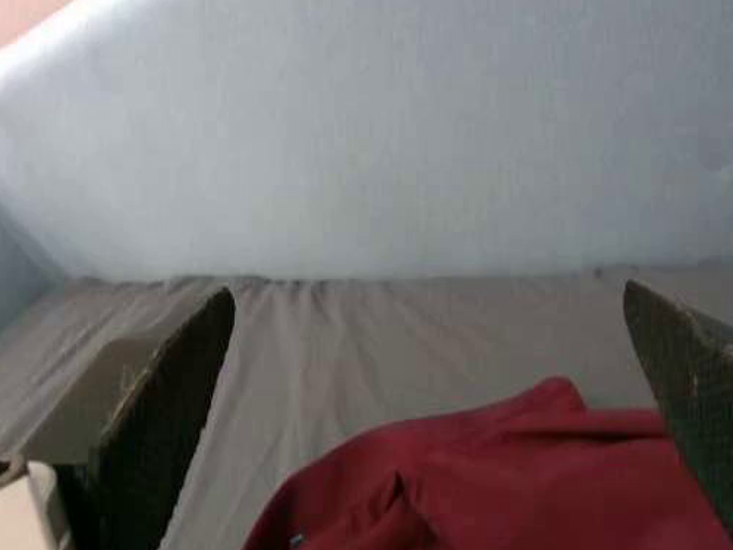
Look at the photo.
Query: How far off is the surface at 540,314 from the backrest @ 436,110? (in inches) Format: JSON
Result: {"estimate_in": 7.7}
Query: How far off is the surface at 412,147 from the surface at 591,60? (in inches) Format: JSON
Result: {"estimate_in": 7.8}
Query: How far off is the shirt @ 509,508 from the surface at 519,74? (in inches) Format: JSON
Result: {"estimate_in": 12.0}
